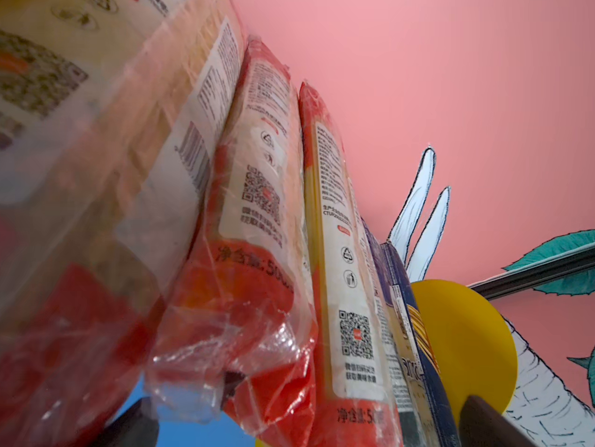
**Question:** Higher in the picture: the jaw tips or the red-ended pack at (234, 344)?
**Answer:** The red-ended pack at (234, 344) is higher in the picture.

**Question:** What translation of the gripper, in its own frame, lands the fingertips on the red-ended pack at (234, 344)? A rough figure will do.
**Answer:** It's 2 centimetres to the left, 2 centimetres up and 1 centimetre forward.

